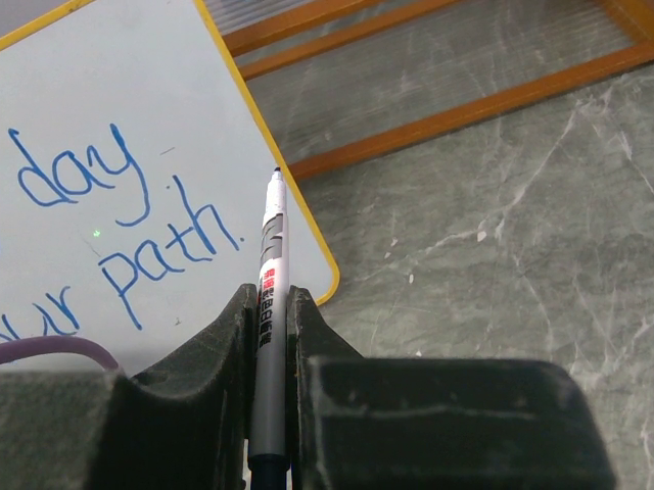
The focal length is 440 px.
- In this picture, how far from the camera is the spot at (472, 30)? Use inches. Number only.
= 20.5
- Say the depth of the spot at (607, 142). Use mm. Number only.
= 432
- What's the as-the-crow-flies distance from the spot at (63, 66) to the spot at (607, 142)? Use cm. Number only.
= 46.1
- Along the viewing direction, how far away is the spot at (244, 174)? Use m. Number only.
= 0.325
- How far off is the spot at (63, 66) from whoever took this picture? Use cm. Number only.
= 27.2
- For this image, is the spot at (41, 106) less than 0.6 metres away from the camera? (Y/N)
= Y
